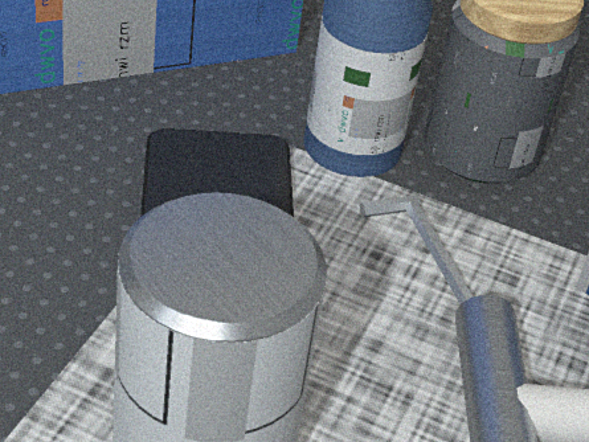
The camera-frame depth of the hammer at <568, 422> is 51.3 centimetres.
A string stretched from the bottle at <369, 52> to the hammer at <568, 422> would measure 19.8 centimetres.
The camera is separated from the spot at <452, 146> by 64.4 centimetres.
